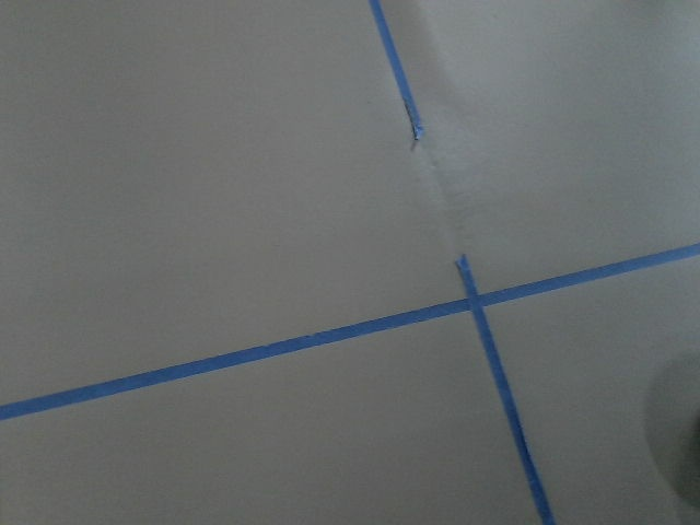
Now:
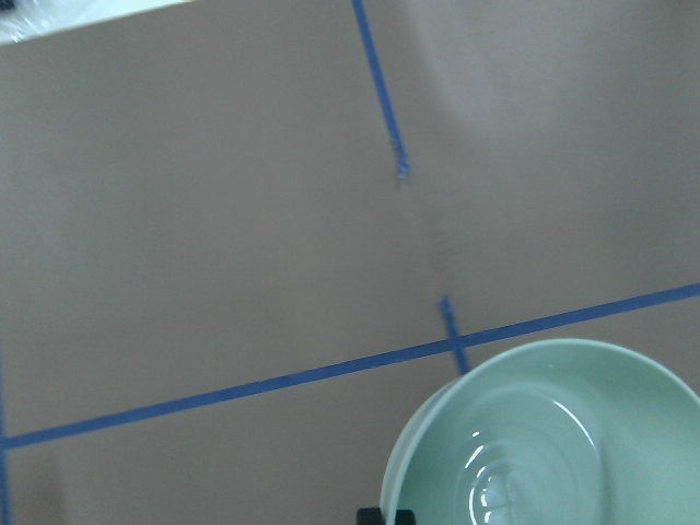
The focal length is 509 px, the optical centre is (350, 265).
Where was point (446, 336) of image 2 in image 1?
[465, 295]
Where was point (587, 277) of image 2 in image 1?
[596, 242]
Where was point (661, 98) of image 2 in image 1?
[644, 87]
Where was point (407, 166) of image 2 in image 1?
[418, 128]
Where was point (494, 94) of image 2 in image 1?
[498, 69]
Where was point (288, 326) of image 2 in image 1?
[296, 283]
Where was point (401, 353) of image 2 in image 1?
[421, 313]
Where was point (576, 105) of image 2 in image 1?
[573, 86]
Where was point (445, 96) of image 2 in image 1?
[452, 66]
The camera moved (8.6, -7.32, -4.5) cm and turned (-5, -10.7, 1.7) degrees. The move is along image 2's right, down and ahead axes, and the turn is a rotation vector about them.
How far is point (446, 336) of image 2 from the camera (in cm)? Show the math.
Same point in image 1: (465, 295)
Lens distortion: small
Corrected for the turn = (465, 295) rotated by (5, 10.7, -1.7) degrees = (571, 246)
Parallax in x = 571 − 446 = 125 px
Pixels from centre = 571 − 350 = 221 px
Depth = (focal length × move right − pixels from centre × move ahead) ÷ parallax = (509 × 8.6 − 221 × (-4.5)) ÷ 125 = (4377.4 − (-994.5)) ÷ 125 = 5371.9 ÷ 125 = 43.0 cm
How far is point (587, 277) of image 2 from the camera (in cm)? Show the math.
Same point in image 1: (596, 242)
Lens distortion: small
Corrected for the turn = (596, 242) rotated by (5, 10.7, -1.7) degrees = (728, 182)
Parallax in x = 728 − 587 = 141 px
Pixels from centre = 728 − 350 = 378 px
Depth = (focal length × move right − pixels from centre × move ahead) ÷ parallax = (509 × 8.6 − 378 × (-4.5)) ÷ 141 = (4377.4 − (-1701)) ÷ 141 = 6078.4 ÷ 141 = 43.1 cm
